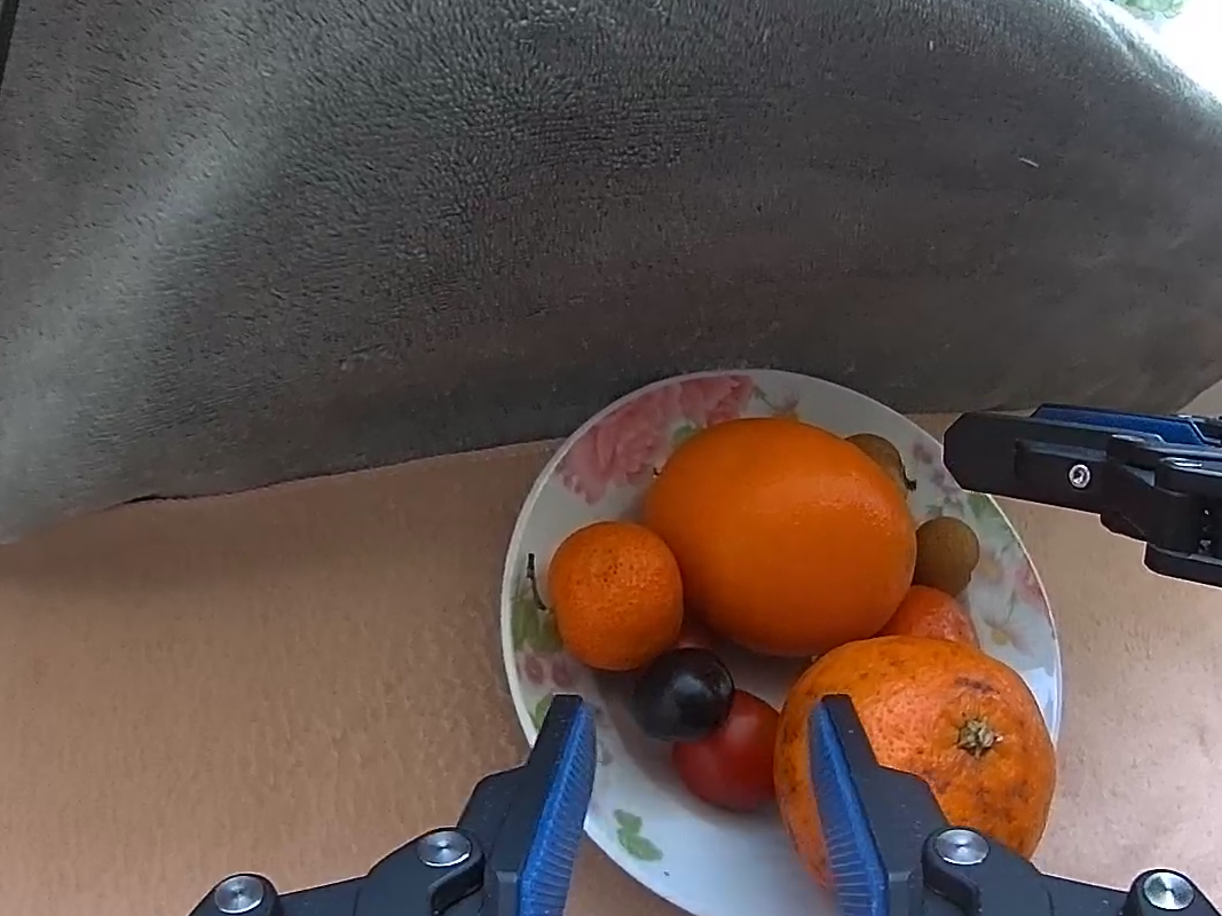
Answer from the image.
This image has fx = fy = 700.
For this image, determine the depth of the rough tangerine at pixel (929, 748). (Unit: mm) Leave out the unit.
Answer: 133
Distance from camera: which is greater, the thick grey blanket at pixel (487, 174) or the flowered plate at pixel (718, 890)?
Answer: flowered plate
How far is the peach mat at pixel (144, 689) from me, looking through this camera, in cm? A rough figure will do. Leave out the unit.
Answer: 15
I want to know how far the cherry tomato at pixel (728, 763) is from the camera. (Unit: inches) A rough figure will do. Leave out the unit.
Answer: 7
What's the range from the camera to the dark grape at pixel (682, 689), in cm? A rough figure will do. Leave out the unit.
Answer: 16
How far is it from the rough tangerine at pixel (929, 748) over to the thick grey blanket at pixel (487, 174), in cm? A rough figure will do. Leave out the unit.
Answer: 14
